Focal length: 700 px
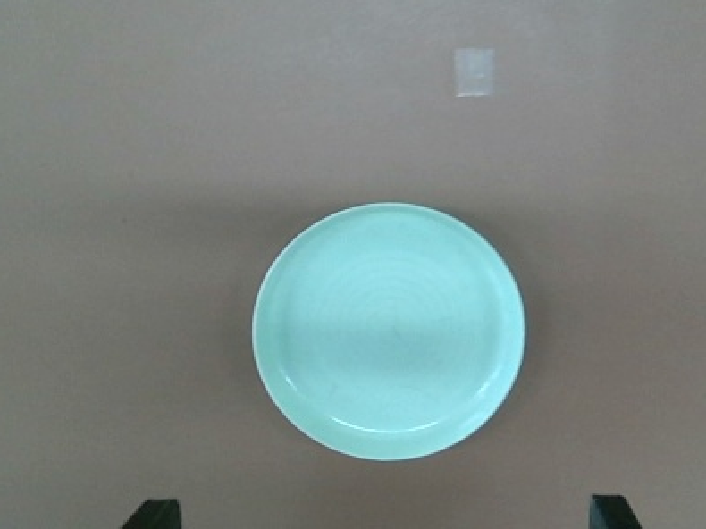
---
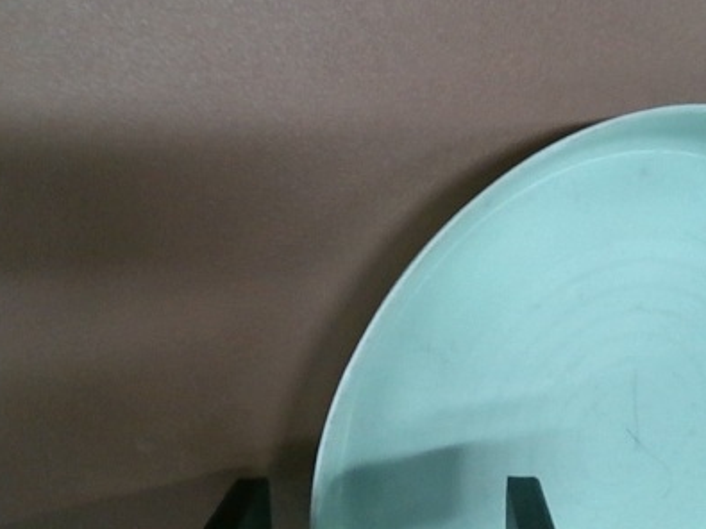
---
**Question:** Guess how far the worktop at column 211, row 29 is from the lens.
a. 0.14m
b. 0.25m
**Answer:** a. 0.14m

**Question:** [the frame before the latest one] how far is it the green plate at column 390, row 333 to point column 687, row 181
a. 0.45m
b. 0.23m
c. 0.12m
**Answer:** b. 0.23m

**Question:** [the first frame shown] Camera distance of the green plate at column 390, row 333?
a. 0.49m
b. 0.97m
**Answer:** a. 0.49m

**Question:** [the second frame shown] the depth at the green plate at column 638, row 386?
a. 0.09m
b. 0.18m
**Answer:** b. 0.18m

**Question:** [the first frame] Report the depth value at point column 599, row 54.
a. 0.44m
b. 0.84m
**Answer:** a. 0.44m

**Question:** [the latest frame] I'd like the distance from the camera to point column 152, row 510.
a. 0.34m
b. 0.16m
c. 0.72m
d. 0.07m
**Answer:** b. 0.16m

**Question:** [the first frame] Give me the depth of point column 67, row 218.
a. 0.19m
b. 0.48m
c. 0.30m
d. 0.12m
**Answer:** b. 0.48m

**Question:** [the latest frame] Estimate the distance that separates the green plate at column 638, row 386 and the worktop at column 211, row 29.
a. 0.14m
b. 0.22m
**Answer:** a. 0.14m

